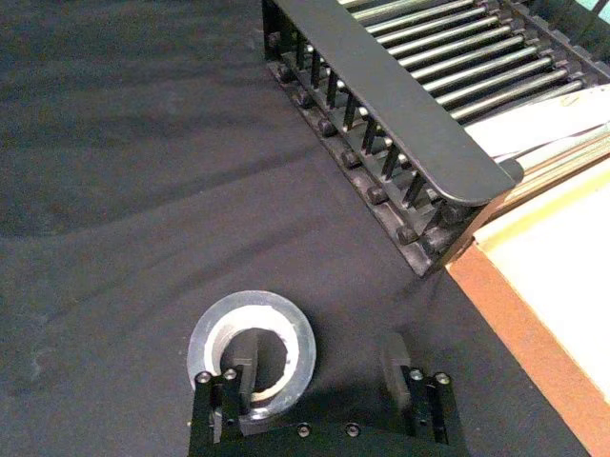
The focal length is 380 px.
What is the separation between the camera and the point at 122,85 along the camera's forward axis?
293mm

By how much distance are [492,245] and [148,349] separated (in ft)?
0.653

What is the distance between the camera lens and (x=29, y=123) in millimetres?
271

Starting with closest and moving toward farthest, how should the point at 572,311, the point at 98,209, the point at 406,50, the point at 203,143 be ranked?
1. the point at 572,311
2. the point at 98,209
3. the point at 203,143
4. the point at 406,50

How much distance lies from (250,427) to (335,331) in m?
0.063

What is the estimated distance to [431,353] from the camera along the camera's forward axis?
19.7cm

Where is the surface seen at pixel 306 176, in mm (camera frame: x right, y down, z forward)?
(-1, -39, 253)

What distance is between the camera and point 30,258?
0.716 feet

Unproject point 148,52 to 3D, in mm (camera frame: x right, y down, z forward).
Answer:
(-134, -153, 314)

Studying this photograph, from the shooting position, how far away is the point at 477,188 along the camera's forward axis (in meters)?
0.144

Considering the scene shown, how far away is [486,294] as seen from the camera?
7.81 inches

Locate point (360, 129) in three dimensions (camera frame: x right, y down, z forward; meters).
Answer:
(0.035, -0.069, 0.246)

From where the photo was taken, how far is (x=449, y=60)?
29.9 centimetres

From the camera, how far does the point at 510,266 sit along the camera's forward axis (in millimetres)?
224

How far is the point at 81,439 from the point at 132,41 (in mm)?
305

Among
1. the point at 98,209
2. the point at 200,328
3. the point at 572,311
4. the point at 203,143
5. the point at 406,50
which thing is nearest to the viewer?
the point at 200,328

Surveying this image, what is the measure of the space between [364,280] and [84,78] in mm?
271

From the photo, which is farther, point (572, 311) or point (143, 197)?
point (143, 197)

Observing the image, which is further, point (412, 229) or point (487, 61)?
point (487, 61)

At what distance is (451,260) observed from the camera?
0.700 feet

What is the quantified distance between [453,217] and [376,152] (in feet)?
0.290

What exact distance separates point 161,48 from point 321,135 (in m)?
0.169

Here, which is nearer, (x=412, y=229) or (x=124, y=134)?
(x=412, y=229)
